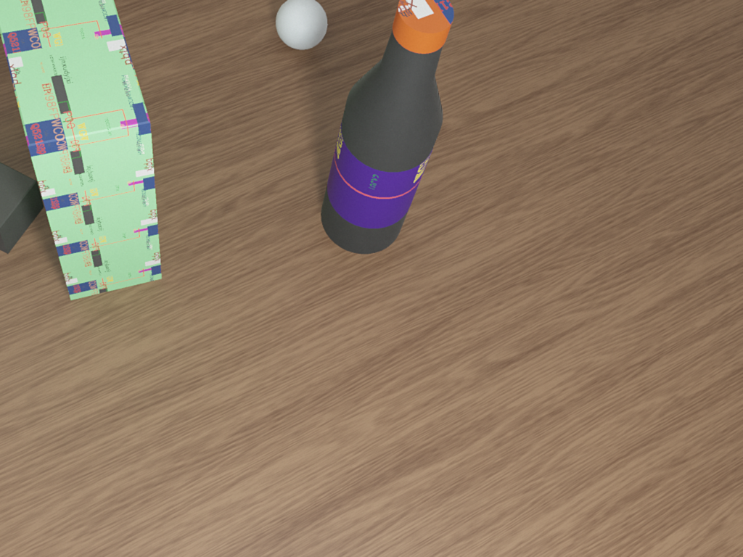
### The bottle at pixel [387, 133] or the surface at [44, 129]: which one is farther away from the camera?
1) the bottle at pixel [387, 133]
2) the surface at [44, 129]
1) the bottle at pixel [387, 133]

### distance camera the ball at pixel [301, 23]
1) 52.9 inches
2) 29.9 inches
2) 29.9 inches

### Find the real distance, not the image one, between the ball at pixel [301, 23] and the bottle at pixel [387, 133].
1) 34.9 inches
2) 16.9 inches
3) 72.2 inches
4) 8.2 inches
4) 8.2 inches

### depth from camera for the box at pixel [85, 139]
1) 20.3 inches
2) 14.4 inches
1) 20.3 inches

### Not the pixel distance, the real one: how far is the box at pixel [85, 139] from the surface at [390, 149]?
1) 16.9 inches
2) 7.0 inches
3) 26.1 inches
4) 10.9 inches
2) 7.0 inches

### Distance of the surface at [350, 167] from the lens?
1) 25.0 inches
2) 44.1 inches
1) 25.0 inches

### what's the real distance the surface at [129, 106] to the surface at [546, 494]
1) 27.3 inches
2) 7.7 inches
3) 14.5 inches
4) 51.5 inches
3) 14.5 inches

